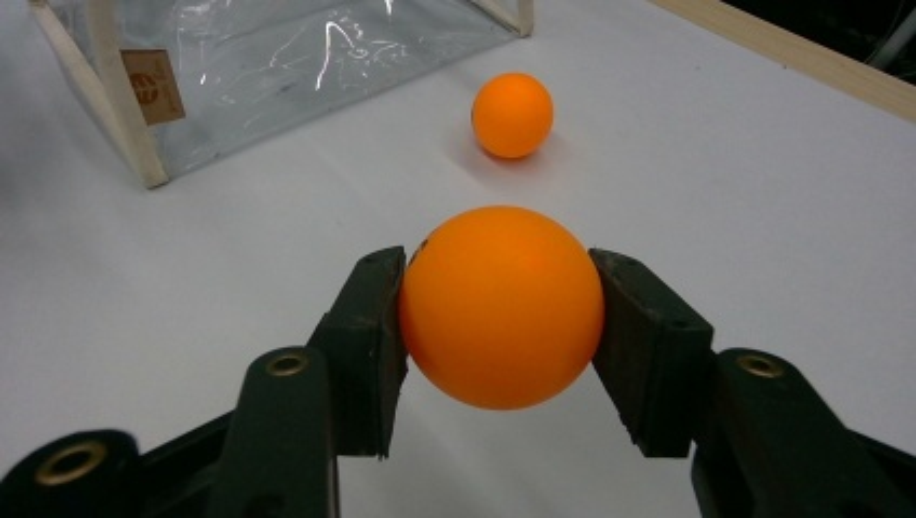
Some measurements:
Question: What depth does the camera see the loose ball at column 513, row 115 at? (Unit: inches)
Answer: 8.5

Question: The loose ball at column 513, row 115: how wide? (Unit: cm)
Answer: 3.8

